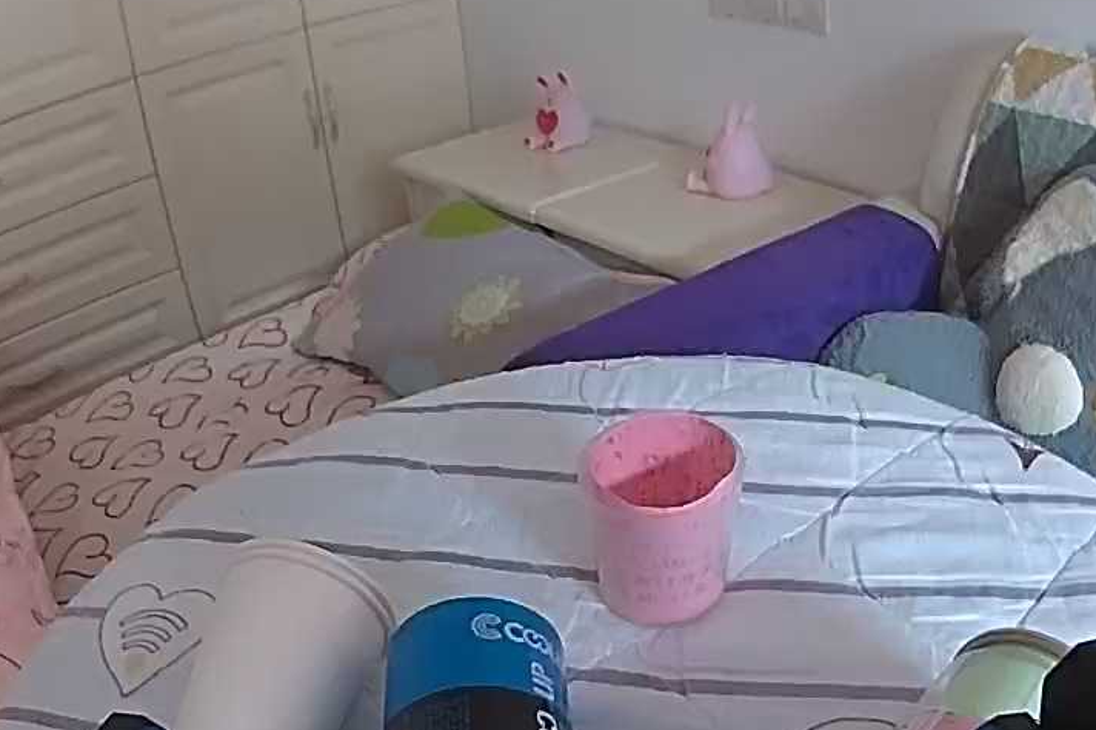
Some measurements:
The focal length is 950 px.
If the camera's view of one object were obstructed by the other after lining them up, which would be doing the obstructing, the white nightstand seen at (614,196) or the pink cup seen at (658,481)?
the pink cup
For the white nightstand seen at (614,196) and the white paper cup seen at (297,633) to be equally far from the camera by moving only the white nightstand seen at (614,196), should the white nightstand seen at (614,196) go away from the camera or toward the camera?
toward the camera
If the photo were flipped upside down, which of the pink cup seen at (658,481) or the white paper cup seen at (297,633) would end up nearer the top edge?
the white paper cup
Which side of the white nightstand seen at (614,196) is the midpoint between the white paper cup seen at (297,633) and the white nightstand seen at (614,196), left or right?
left
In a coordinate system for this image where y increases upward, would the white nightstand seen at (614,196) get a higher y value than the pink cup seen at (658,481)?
yes
